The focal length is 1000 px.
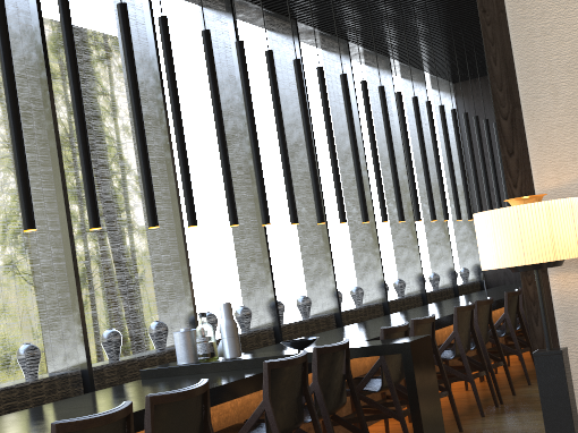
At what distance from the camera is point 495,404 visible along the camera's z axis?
7856mm

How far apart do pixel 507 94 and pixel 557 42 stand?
26 cm

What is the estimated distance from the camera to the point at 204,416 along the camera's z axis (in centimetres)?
413

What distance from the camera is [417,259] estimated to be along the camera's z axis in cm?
1346

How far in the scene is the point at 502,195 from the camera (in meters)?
16.1

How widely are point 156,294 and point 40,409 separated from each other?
3.06 metres

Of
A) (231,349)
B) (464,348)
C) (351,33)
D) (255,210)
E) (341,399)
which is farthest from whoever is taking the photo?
(351,33)

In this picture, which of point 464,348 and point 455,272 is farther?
point 455,272

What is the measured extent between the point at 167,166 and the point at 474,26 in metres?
5.91

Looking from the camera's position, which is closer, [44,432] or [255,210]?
[44,432]

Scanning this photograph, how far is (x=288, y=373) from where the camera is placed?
4.80m

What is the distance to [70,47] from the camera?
5032 millimetres

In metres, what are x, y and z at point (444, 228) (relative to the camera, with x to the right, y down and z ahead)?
(2.23, 0.18, 14.86)

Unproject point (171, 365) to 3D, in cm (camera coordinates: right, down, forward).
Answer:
(-74, 94, 627)

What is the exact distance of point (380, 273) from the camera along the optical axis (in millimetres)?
12089

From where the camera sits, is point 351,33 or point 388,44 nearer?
point 351,33

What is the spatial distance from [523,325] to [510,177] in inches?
220

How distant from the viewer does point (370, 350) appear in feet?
18.4

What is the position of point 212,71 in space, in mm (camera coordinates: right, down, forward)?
(-488, -916, 6400)

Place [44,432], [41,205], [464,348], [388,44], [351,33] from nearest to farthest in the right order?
1. [44,432]
2. [41,205]
3. [464,348]
4. [351,33]
5. [388,44]

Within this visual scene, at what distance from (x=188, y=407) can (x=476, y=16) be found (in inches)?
359

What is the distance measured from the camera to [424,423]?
5.52 meters

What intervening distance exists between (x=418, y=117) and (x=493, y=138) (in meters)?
6.13
